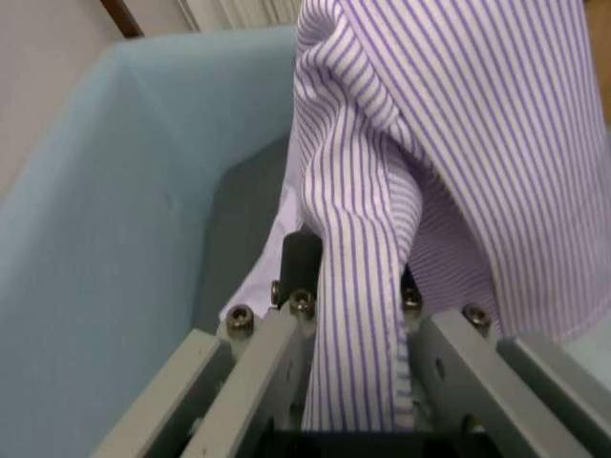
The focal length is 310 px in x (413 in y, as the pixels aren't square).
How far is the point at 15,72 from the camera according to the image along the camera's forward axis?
56.5cm

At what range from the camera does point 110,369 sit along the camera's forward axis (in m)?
0.537

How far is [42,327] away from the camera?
0.460 m

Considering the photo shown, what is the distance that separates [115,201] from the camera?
0.617 metres

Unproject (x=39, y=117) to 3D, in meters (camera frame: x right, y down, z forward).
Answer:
(-0.501, -0.162, 0.582)

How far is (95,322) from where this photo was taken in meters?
0.535

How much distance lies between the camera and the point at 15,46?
22.71 inches

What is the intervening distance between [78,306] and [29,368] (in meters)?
0.096

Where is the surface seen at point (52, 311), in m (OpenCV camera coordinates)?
(-0.392, 0.094, 0.477)

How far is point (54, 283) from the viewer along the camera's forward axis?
1.602 ft

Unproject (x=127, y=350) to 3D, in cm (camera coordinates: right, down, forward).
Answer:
(-32.3, 16.5, 56.4)

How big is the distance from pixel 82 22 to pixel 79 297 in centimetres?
51.5

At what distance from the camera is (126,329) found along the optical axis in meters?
0.572

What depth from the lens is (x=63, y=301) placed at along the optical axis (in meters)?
0.496

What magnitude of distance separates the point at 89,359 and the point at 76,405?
2.12 inches

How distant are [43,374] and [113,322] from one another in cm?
11.7
